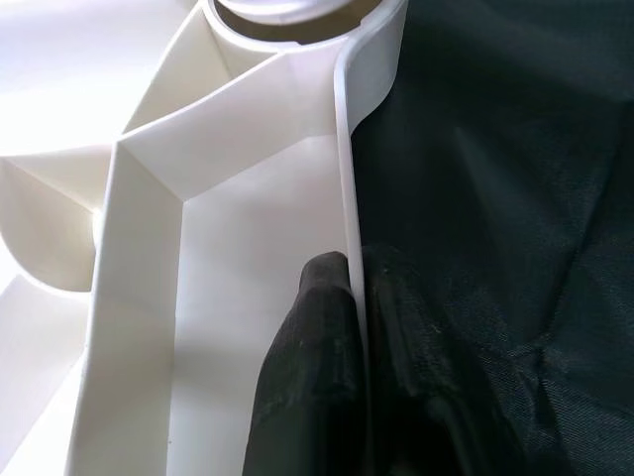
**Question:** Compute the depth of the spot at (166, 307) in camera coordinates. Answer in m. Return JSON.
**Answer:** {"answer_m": 0.133}

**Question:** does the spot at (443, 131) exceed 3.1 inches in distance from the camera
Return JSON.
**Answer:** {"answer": true}

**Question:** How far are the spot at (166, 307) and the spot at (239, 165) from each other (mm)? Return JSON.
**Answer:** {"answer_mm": 56}

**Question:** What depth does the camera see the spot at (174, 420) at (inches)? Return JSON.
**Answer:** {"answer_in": 4.7}

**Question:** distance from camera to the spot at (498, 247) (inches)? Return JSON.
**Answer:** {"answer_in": 5.3}

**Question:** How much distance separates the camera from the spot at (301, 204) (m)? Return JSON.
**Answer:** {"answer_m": 0.140}

